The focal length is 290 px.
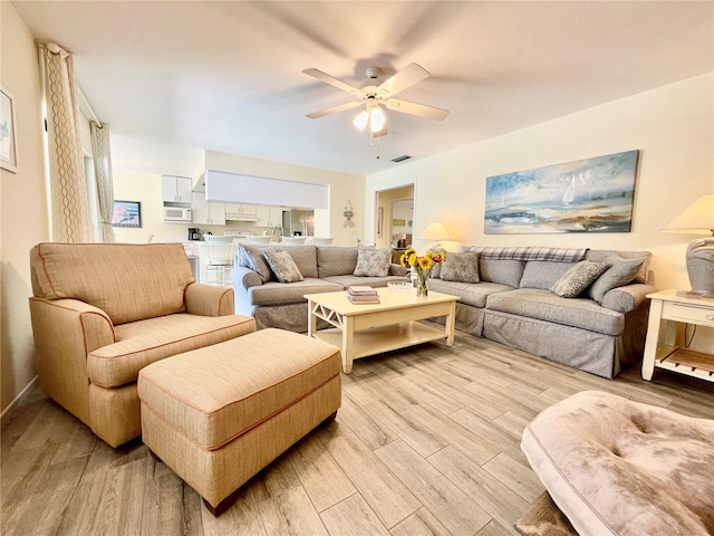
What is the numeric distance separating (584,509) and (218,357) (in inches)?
50.5

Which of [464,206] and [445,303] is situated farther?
[464,206]

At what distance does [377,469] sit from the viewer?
1223 millimetres

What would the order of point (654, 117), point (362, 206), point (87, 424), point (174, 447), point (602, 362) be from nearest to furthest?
point (174, 447), point (87, 424), point (602, 362), point (654, 117), point (362, 206)

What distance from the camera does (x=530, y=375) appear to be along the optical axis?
2.11m

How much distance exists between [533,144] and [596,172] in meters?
0.78

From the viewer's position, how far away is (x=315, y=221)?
20.9 feet

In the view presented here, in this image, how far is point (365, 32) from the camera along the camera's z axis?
6.20 ft

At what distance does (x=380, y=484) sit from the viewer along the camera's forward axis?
1.15 meters

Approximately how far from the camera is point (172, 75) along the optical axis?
7.98 ft

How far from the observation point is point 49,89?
2125mm

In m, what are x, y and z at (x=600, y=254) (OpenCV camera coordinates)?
(2.30, -0.13, 2.70)

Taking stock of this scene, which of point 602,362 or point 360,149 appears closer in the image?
point 602,362

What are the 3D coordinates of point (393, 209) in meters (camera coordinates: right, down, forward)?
(0.97, -1.57, 7.67)

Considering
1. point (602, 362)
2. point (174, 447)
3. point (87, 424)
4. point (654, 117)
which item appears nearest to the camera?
point (174, 447)

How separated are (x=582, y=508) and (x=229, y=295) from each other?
1896 millimetres

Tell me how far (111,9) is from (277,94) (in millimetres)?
1216

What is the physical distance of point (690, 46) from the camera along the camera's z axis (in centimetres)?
195

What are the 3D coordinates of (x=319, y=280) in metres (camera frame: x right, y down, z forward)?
(-0.44, 0.15, 3.35)

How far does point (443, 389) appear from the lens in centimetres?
189

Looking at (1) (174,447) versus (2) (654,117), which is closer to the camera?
(1) (174,447)

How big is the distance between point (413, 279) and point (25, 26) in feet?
11.3

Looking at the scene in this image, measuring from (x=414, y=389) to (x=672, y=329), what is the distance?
234 cm
